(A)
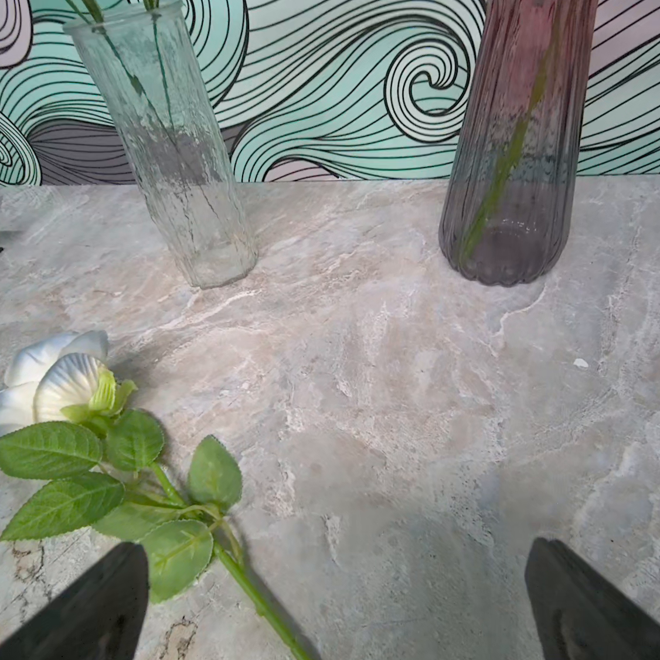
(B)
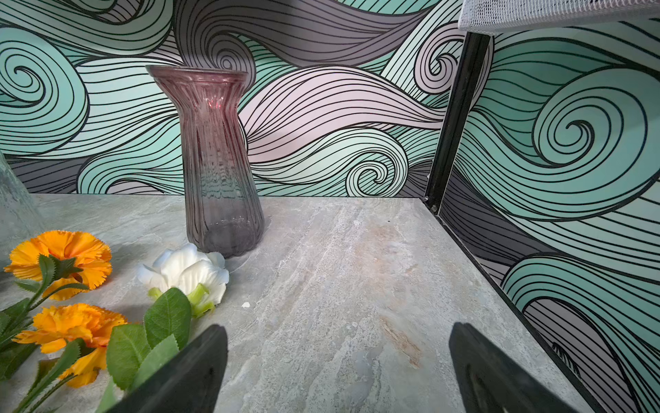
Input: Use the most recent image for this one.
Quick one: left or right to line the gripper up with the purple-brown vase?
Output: Left.
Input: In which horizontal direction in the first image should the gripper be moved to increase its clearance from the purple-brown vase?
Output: Left.
